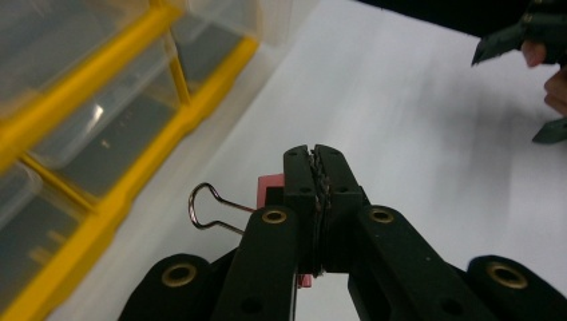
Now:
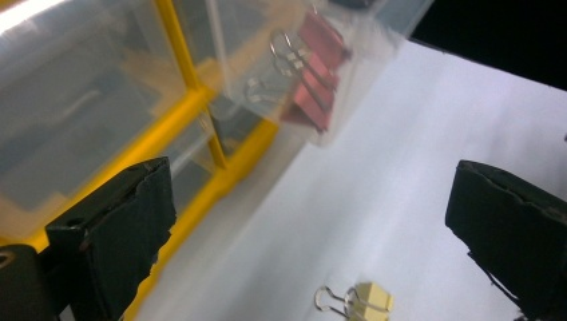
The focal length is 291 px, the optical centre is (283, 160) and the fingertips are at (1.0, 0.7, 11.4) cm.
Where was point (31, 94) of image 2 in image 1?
out of view
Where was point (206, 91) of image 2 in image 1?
[170, 10]
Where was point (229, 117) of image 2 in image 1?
[191, 41]
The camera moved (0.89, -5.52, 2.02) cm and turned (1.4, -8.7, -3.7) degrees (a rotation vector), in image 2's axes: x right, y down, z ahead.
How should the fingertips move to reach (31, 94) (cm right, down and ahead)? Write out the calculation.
In image 1: out of view, so can't triangulate
Depth ≈ 10.7 cm
Right of the camera ≈ -9.4 cm
Down from the camera ≈ -2.5 cm
Offset = (right, down, depth) - fingertips = (-9.4, -2.5, 10.7) - (1.0, 0.7, 11.4) = (-10.4, -3.2, -0.7) cm
Between the fingers? no
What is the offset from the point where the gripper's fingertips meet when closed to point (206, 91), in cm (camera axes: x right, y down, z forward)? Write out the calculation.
In image 1: (170, 10)
Lens distortion: small
Corrected for the turn = (170, 10) rotated by (-1.4, 8.7, 3.7) degrees = (228, 20)
Disparity in y = 20 - 91 = -71 px
Pixels from centre = 20 - 160 = -140 px
Depth = (focal length * move down - pixels from centre * move ahead) / disparity = (291 * (-5.52) - (-140) * 2.02) / (-71) = (-1606.32 - (-282.8)) / (-71) = -1323.52 / (-71) = 18.6 cm
Right of the camera = (x - centre x) * depth / focal length = (206 - 283) * 18.6 / 291 = -4.9 cm
Down from the camera = (y - centre y) * depth / focal length = (91 - 160) * 18.6 / 291 = -4.4 cm
Offset = (right, down, depth) - fingertips = (-4.9, -4.4, 18.6) - (1.0, 0.7, 11.4) = (-5.9, -5.1, 7.2) cm
Between the fingers? no
